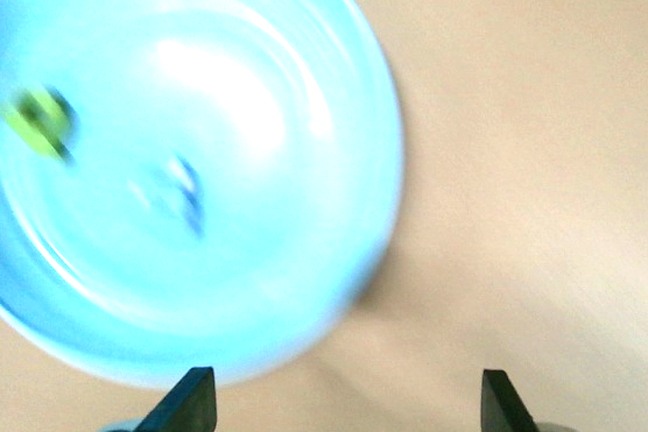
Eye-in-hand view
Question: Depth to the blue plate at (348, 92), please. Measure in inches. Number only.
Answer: 7.4

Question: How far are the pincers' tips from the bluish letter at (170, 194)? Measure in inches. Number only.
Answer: 4.6

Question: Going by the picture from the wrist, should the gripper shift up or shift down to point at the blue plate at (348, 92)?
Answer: up

